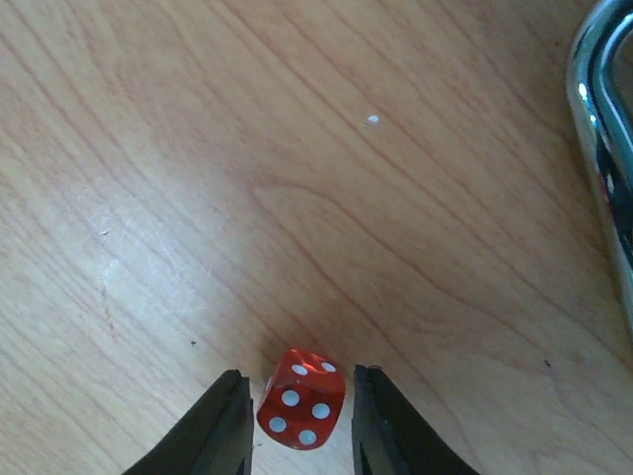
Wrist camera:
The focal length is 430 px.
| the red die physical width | 0.016m |
